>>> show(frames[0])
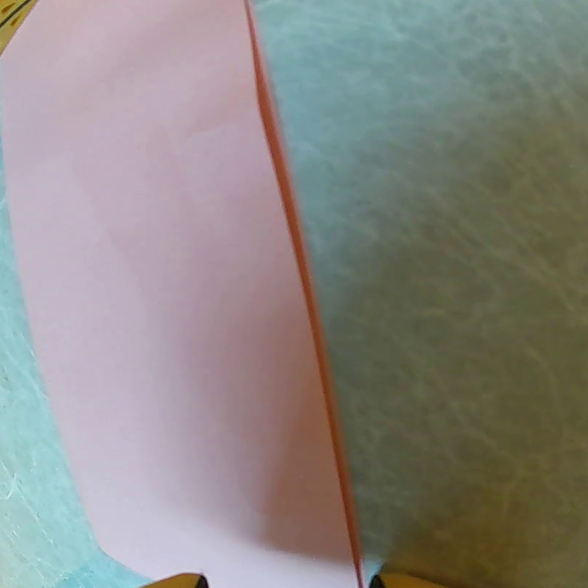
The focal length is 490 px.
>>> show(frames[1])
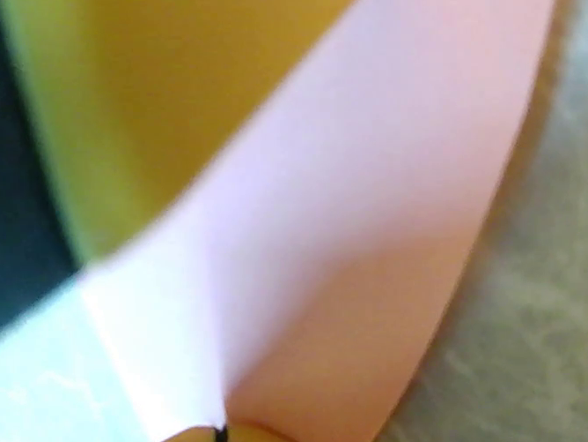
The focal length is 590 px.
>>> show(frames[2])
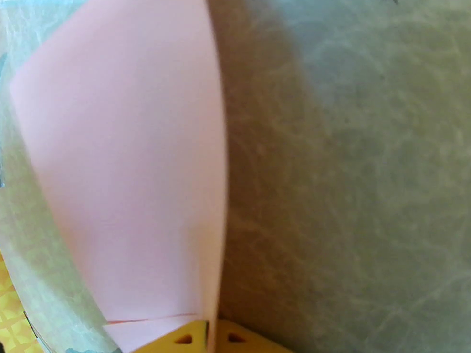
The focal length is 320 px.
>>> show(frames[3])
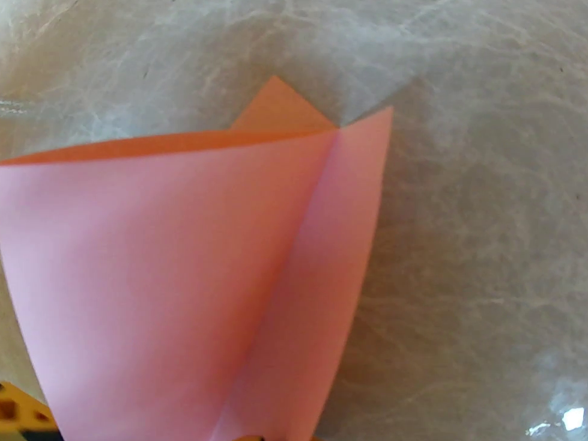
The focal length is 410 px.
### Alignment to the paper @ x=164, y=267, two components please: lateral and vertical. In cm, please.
2.2 left, 4.5 up

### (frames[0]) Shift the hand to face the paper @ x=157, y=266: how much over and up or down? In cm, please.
2.8 left, 5.3 up

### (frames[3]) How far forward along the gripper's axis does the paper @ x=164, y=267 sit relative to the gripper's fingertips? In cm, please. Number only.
0.8

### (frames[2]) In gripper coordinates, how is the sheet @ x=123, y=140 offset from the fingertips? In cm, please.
2.8 left, 4.7 up, 3.3 forward

